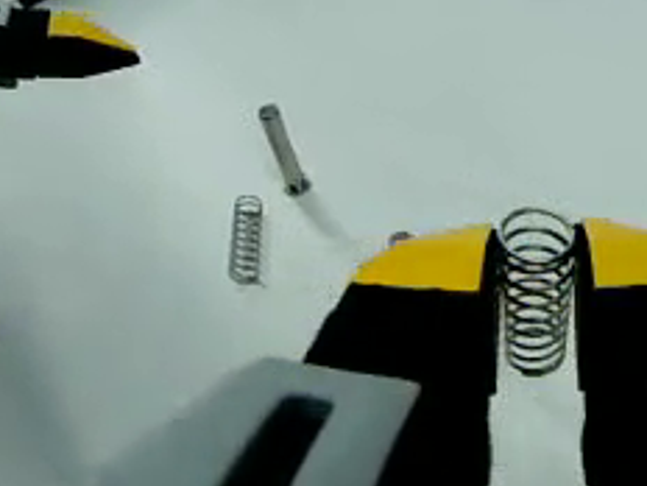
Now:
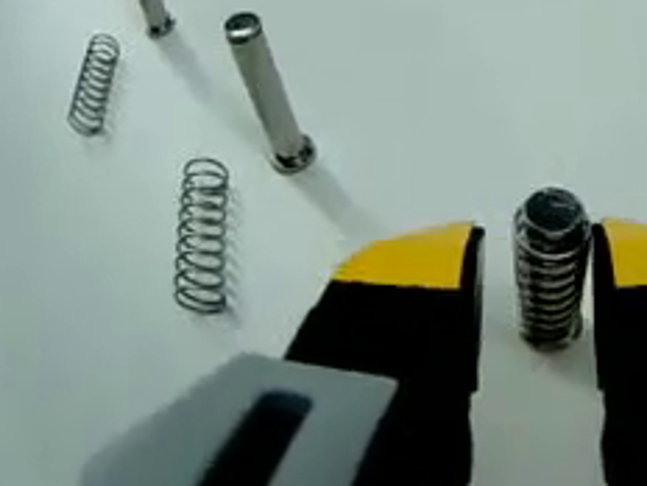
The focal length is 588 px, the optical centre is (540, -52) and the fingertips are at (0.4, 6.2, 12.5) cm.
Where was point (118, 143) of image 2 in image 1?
[272, 291]
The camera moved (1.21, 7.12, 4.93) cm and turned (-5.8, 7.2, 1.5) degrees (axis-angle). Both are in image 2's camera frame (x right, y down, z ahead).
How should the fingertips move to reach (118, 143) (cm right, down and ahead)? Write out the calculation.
Match in image 1: (272, 291)
Lens distortion: too large to triangulate
Depth ≈ 17.5 cm
Right of the camera ≈ -16.3 cm
Down from the camera ≈ 7.6 cm
Offset = (right, down, depth) - fingertips = (-16.3, 7.6, 17.5) - (0.4, 6.2, 12.5) = (-16.7, 1.4, 5.0) cm
Is that point where the fingertips would close? no
